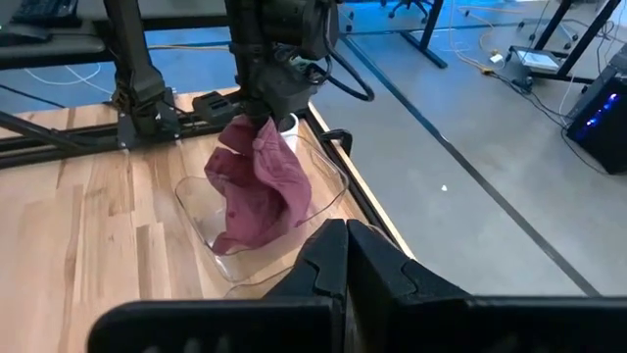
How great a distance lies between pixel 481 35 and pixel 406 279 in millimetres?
4453

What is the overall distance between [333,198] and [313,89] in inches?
11.91

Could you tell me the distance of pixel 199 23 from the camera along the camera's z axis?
3.016ft

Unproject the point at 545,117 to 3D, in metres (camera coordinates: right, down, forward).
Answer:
(1.886, -0.500, 2.625)

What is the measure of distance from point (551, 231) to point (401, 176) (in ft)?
2.867

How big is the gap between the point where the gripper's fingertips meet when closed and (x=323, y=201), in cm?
53.9

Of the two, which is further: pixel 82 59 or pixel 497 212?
pixel 497 212

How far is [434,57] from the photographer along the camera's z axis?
3.145m

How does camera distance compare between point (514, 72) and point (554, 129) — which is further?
point (514, 72)

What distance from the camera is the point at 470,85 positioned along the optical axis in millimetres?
2883

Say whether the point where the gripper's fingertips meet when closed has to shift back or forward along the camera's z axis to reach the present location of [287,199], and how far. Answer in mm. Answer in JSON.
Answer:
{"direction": "forward", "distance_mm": 329}

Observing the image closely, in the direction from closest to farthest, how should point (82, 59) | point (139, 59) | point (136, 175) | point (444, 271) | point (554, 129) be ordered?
point (139, 59), point (136, 175), point (82, 59), point (444, 271), point (554, 129)

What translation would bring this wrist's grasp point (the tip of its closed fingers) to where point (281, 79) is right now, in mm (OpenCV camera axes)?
(-57, -137, 279)

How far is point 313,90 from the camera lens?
399 millimetres

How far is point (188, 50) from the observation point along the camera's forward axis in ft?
9.345

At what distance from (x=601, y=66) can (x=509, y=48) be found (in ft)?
2.609

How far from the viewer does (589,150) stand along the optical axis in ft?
7.642

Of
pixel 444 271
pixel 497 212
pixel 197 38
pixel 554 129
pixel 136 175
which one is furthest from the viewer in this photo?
pixel 197 38

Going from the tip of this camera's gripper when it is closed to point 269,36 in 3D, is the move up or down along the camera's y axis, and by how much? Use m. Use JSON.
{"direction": "up", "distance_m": 0.177}

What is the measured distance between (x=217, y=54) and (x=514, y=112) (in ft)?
8.628

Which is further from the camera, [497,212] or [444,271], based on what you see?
[497,212]

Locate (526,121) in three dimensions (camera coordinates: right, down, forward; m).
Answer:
(1.688, -0.456, 2.564)

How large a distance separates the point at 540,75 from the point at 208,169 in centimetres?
342.7

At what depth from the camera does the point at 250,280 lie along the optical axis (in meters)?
0.514

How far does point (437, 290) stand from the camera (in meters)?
0.060

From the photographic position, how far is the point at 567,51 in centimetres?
334.6

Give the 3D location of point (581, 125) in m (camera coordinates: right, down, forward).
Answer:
(1.988, -0.395, 2.382)
